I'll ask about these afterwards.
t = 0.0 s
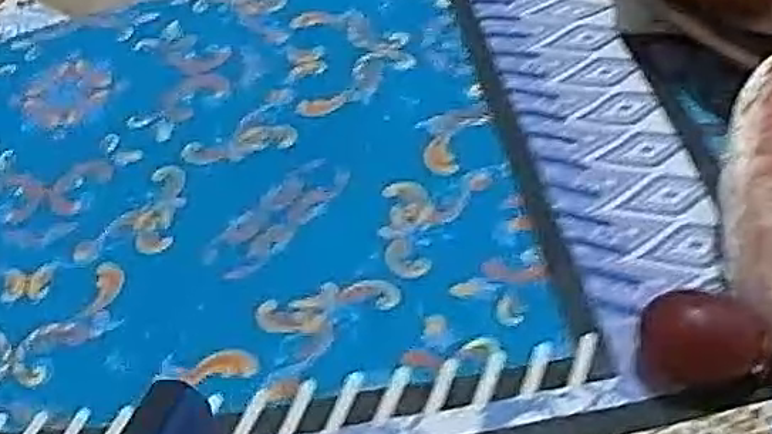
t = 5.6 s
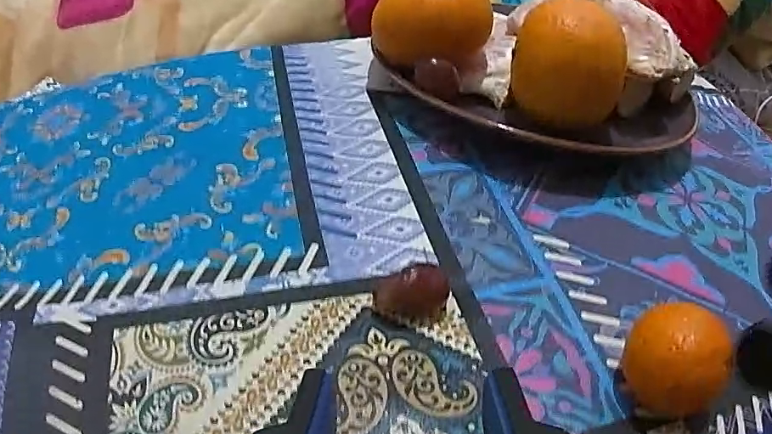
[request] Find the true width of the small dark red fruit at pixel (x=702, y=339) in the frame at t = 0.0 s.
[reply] 3 cm
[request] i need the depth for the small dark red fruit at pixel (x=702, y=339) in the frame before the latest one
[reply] 17 cm
